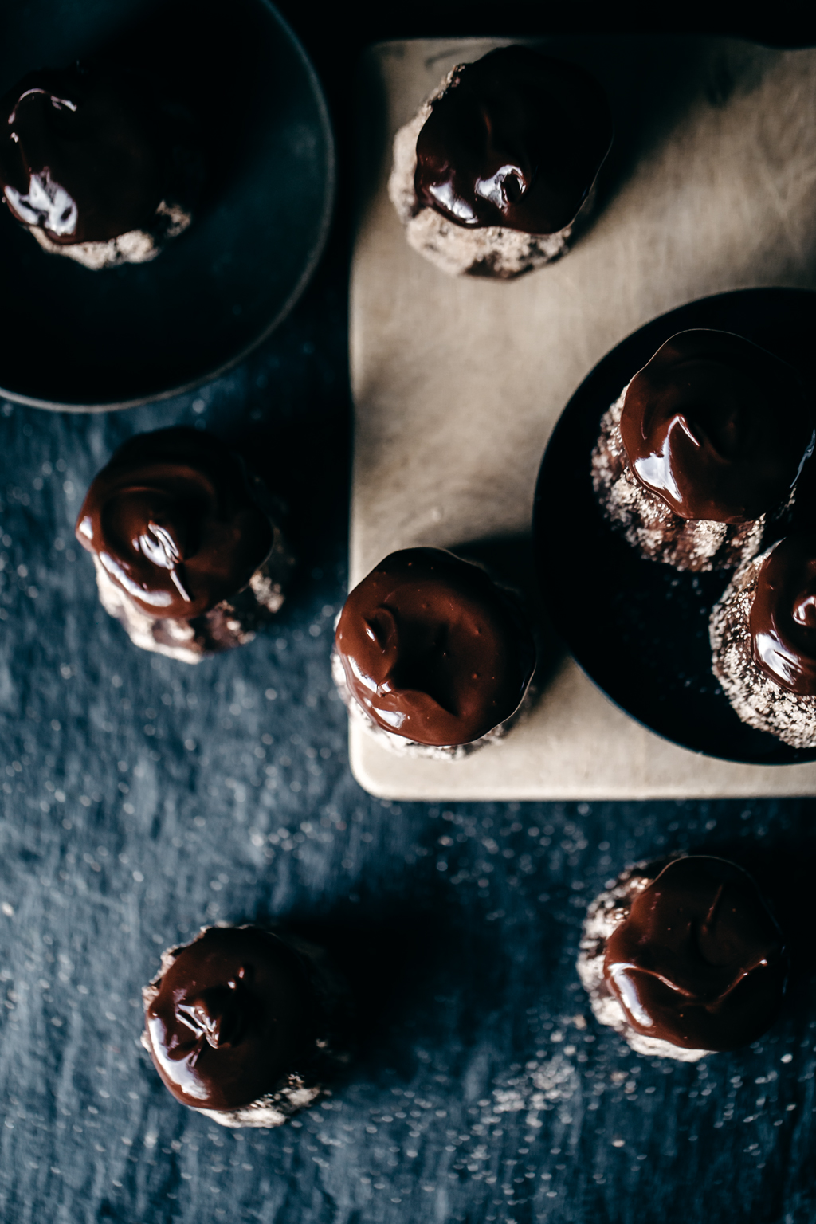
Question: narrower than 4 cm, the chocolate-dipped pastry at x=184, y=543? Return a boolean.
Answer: false

